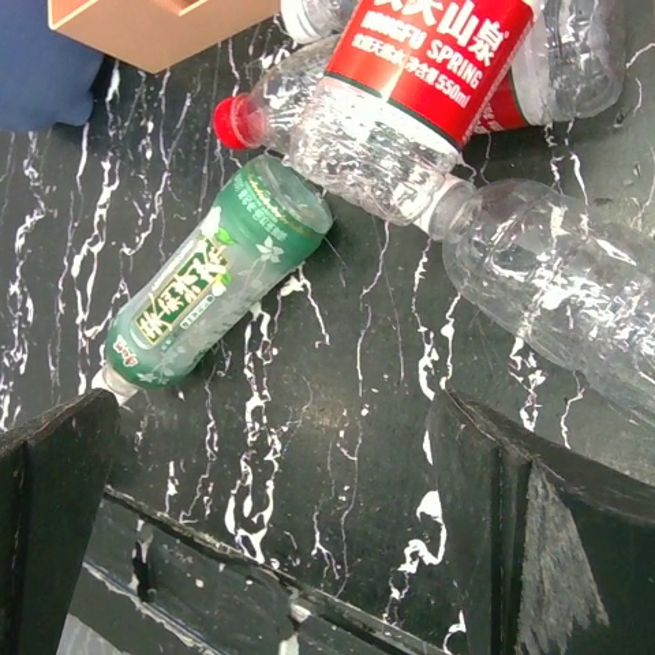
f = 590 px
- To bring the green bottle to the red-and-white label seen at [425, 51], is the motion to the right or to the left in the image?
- right
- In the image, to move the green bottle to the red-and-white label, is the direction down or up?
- up
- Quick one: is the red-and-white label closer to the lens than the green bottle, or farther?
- closer
